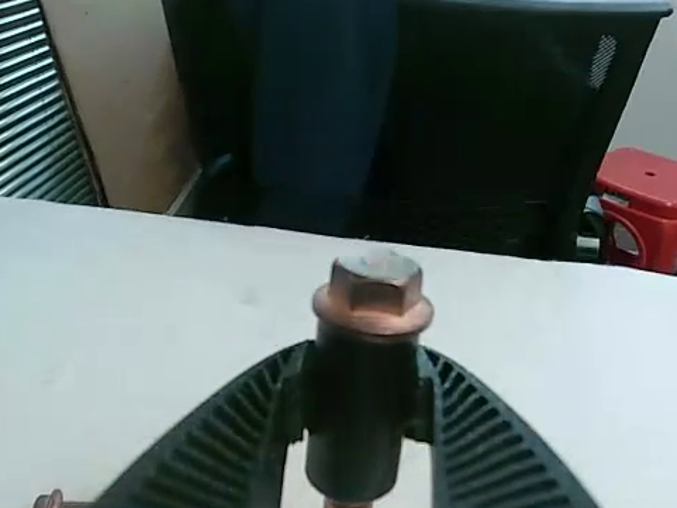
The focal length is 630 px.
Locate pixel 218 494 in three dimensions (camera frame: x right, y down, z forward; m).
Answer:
(-0.016, 0.033, 0.089)

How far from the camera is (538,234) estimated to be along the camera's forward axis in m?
0.921

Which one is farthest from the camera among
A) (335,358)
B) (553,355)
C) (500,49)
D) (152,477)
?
(500,49)

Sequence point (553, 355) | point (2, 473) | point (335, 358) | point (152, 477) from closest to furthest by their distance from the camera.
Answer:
point (152, 477) → point (335, 358) → point (2, 473) → point (553, 355)

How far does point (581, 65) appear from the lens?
2.410ft

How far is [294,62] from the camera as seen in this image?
684mm

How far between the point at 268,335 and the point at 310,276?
0.293 ft

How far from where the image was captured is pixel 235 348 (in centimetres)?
48.2

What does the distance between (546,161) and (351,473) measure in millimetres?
772

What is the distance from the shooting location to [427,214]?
2.828ft

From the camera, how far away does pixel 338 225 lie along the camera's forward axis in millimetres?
775

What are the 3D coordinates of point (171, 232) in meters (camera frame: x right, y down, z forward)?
(-0.161, -0.020, 0.624)

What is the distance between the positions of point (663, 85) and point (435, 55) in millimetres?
1872

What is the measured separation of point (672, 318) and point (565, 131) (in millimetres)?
335

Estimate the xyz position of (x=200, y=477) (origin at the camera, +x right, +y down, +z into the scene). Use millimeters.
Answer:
(-20, 32, 92)

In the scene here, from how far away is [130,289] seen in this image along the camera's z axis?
21.38 inches

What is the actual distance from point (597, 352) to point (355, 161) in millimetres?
350

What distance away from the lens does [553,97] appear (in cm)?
76.0

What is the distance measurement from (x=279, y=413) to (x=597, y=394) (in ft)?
1.357

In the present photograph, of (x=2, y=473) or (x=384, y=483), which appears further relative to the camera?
(x=2, y=473)

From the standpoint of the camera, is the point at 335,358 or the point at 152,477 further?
the point at 335,358

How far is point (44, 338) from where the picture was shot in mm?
487

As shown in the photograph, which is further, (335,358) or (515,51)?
(515,51)
